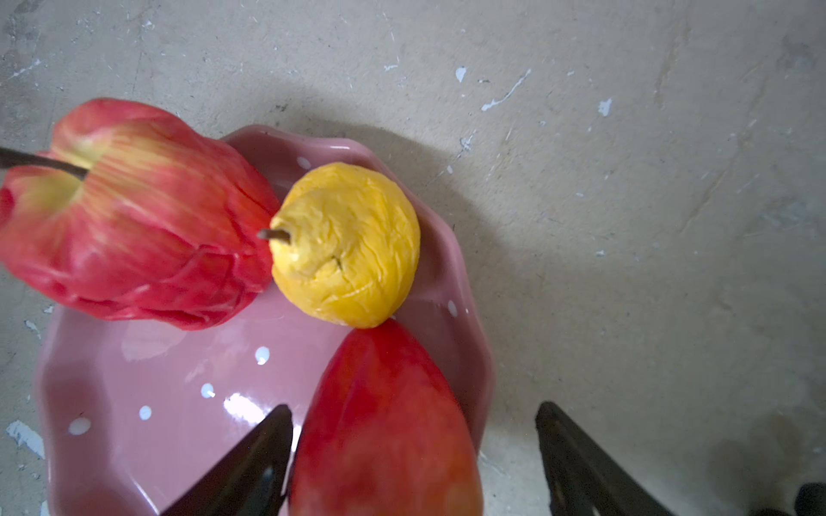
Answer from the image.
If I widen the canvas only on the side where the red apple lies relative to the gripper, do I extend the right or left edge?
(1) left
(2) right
1
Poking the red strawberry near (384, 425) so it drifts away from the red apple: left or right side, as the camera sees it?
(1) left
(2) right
1
